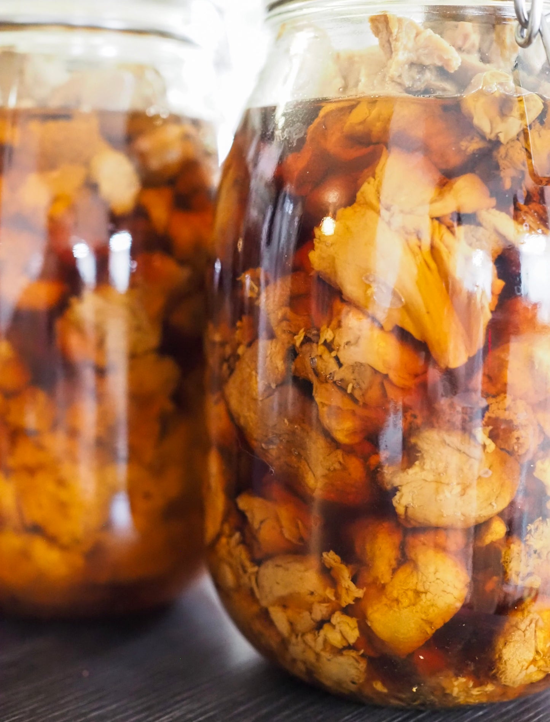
Depth of the tan mushroom fragment at (409, 261) from the viewer?
(A) 141mm (B) 309mm
Answer: (B) 309mm
Is pixel (490, 193) out past 140mm from the camera?
(A) No (B) Yes
Answer: (B) Yes
Under 200mm from the camera, pixel (513, 375)?
(A) No (B) Yes
Answer: (A) No
